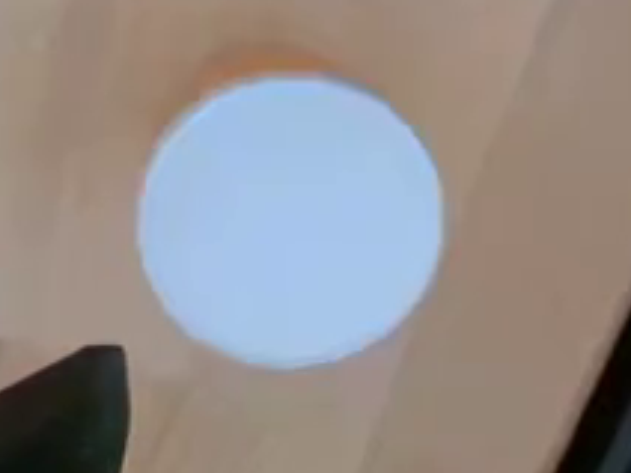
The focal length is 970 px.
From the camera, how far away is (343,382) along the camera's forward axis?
0.222 metres

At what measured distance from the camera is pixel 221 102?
0.446 ft

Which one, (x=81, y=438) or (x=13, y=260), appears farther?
(x=13, y=260)

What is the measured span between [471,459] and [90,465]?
0.506 ft

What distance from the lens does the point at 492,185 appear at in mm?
215

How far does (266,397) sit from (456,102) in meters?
0.078

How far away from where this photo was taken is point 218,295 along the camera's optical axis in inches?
5.64

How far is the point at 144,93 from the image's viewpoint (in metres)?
0.196

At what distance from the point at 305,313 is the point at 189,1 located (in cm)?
7.8

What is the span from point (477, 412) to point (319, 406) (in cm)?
3.9

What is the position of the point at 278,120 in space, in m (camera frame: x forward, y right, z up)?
(0.138, -0.005, 0.017)

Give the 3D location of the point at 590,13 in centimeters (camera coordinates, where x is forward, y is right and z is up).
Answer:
(20.8, 5.9, 4.8)

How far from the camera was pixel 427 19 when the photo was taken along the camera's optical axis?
202 mm

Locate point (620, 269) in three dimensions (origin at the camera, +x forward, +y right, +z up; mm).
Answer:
(227, 71, -8)

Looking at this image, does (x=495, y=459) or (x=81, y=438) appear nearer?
(x=81, y=438)

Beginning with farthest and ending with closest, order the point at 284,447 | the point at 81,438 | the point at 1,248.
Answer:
the point at 284,447 > the point at 1,248 > the point at 81,438

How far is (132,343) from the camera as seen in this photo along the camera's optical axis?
0.211 metres

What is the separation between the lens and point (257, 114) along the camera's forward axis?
0.450 ft

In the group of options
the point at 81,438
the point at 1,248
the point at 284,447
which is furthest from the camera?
the point at 284,447

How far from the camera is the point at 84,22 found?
0.623 feet

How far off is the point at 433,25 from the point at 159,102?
0.195 feet

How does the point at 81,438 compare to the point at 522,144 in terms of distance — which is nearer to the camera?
the point at 81,438
